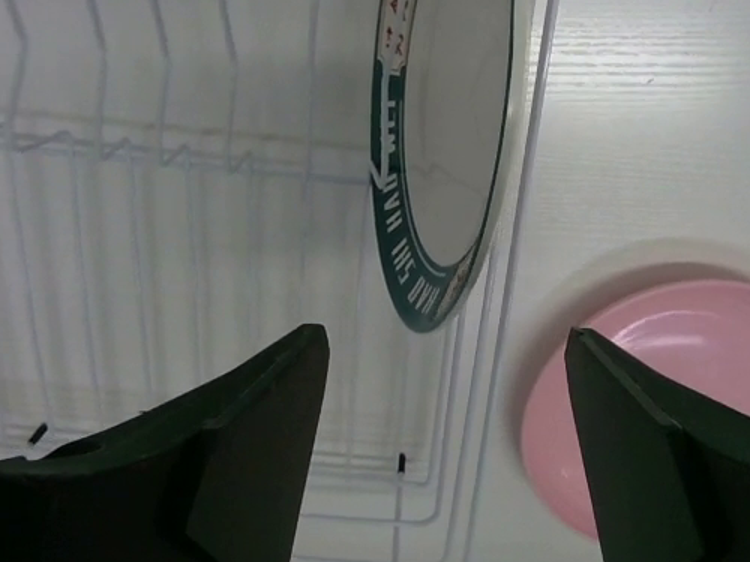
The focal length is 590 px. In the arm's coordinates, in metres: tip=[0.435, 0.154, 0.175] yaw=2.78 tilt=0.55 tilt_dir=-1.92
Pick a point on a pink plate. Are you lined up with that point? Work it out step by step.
Pink plate: pixel (726, 358)
Going straight down, the gripper lands at: (442, 289)
Offset right in the picture ≈ 0.174 m
Offset up in the picture ≈ -0.107 m
Picture right, in the arm's axes = (cos(yaw), sin(yaw)) = (cos(2.78), sin(2.78)) = (-0.935, 0.354)
Picture up, in the arm's axes = (-sin(yaw), cos(yaw)) = (-0.354, -0.935)
Move = offset right × picture right + offset up × picture up = 0.174 × (-0.935, 0.354) + (-0.107) × (-0.354, -0.935) = (-0.125, 0.162) m
New position = tip + move = (0.435, 0.154) + (-0.125, 0.162) = (0.310, 0.316) m
Length of the move = √((-0.125)² + 0.162²) = 0.205 m
Lined up (within 0.02 m)? 0.205 ≥ 0.02, so no
